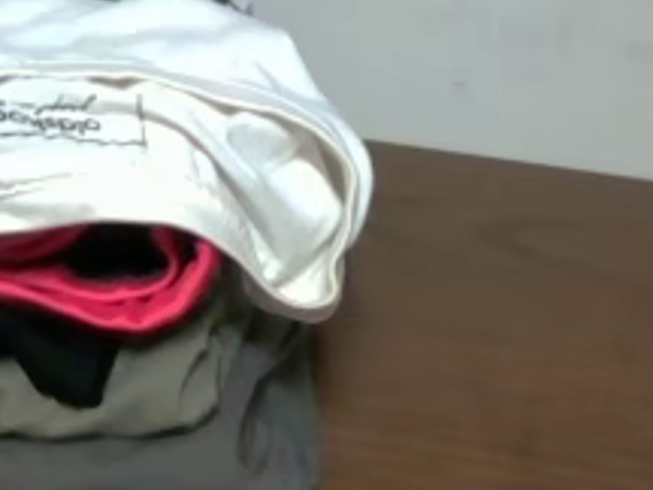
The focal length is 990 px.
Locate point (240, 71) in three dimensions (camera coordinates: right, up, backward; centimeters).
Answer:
(-2.9, 6.0, -35.2)

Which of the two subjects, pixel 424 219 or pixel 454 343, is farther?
pixel 424 219

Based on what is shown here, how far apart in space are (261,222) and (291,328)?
72 mm

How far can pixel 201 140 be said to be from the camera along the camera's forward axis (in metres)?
0.316

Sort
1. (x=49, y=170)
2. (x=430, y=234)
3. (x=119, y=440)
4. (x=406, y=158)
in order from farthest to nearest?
(x=406, y=158) > (x=430, y=234) > (x=119, y=440) > (x=49, y=170)

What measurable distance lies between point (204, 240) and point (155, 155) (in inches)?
1.13

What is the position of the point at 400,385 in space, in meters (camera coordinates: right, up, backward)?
(0.032, -0.059, -0.408)

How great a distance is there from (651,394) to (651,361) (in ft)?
0.091

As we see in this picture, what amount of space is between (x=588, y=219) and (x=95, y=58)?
0.323 metres

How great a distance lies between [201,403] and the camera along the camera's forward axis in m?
0.318

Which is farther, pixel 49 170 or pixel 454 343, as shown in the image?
pixel 454 343

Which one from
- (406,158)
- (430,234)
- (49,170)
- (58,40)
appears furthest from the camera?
(406,158)

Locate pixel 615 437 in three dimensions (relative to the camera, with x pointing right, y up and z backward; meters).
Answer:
(0.118, -0.079, -0.388)

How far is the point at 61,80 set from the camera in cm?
31.3

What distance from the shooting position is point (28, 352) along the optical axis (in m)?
0.304

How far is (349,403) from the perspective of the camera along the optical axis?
1.297ft

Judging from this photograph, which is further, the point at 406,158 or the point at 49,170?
the point at 406,158

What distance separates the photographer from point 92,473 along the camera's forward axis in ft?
1.035

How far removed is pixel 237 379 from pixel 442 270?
7.13 inches

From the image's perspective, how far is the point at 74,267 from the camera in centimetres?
31.4

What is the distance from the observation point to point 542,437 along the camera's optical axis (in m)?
0.385

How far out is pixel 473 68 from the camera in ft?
1.977

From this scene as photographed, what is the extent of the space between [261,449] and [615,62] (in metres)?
0.370
